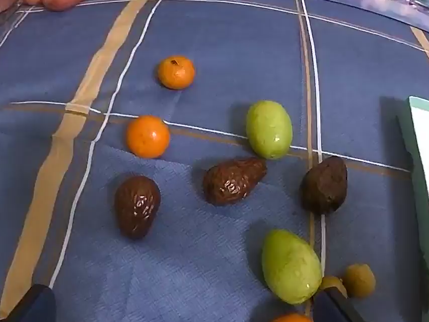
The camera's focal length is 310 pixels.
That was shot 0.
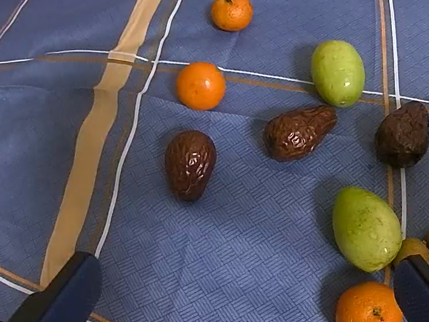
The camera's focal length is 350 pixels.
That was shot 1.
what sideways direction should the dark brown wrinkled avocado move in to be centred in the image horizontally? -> Left.
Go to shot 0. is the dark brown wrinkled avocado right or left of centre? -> Left.
